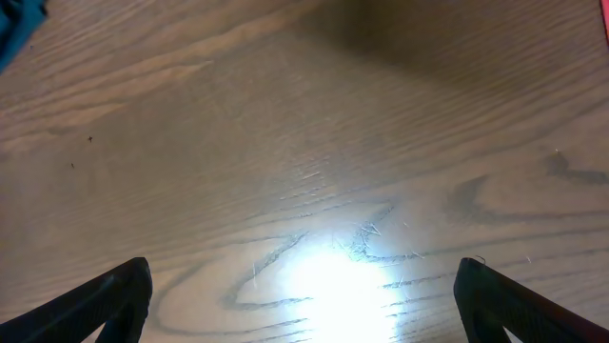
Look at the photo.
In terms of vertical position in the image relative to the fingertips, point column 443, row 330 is further down.
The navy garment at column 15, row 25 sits 13.3 inches from the camera.
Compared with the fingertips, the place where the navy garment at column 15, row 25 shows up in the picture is higher.
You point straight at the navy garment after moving 12.5 inches to the left and 3.0 inches up.
